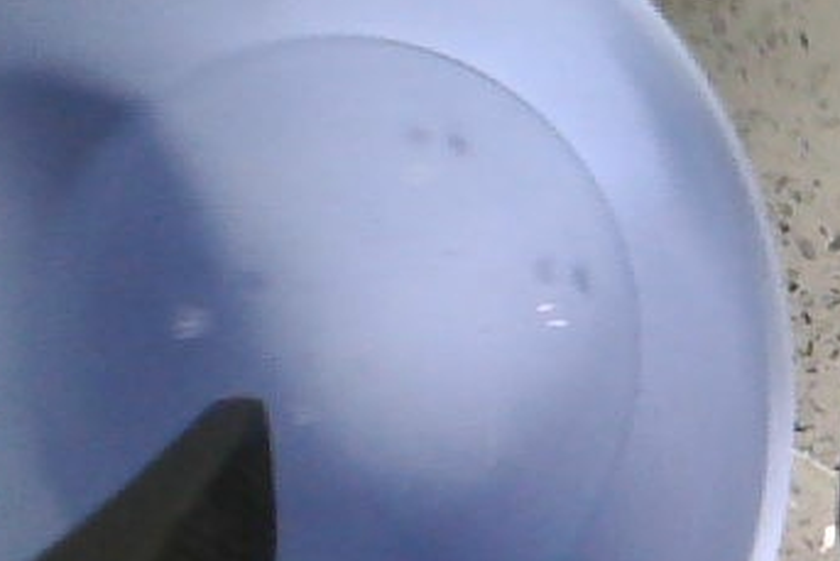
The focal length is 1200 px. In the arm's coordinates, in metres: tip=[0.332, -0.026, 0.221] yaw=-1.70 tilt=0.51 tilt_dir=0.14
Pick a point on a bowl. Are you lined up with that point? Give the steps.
Bowl: at (199, 109)
Going straight down, the gripper lands at: (636, 410)
Error right in the picture ~ -0.079 m
Error up in the picture ~ 0.053 m
Picture right, in the arm's axes = (cos(yaw), sin(yaw)) = (cos(-1.70), sin(-1.70)) = (-0.129, -0.992)
Picture up, in the arm's axes = (-sin(yaw), cos(yaw)) = (0.992, -0.129)
Move = error right * picture right + error up * picture up = -0.079 * (-0.129, -0.992) + 0.053 * (0.992, -0.129) = (0.063, 0.072) m
Target = tip + move = (0.332, -0.026) + (0.063, 0.072) = (0.395, 0.046) m
Length of the move = sqrt(0.063**2 + 0.072**2) = 0.096 m
Lined up (within 0.02 m)? 0.096 >= 0.02, so no
